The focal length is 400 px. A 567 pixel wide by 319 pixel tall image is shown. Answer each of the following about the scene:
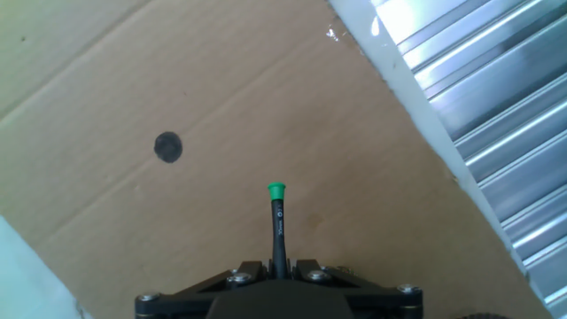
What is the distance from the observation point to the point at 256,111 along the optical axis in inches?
11.51

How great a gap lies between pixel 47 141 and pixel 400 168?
261 mm

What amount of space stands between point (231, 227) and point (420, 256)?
14.8 centimetres

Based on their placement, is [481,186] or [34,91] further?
[481,186]

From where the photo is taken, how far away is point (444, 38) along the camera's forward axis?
0.975ft

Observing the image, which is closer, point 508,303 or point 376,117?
point 376,117

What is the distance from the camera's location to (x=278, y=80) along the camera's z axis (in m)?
0.29

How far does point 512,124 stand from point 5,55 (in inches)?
14.76

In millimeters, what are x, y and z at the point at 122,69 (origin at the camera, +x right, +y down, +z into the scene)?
(-116, -61, 286)

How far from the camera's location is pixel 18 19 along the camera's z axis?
0.914ft

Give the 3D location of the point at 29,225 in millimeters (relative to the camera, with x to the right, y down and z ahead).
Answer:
(-193, 52, 302)

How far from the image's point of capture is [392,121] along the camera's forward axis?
0.30m

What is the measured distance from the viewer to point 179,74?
28.7cm

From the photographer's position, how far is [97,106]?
289 mm

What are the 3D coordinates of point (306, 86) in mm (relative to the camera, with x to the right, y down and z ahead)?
(15, -51, 291)

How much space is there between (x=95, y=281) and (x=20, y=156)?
4.26 inches

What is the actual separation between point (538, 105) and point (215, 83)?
0.800 feet

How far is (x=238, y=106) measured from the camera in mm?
291

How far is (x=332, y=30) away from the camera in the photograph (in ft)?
0.94

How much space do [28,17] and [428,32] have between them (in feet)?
0.93

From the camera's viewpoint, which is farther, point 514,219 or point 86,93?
point 514,219
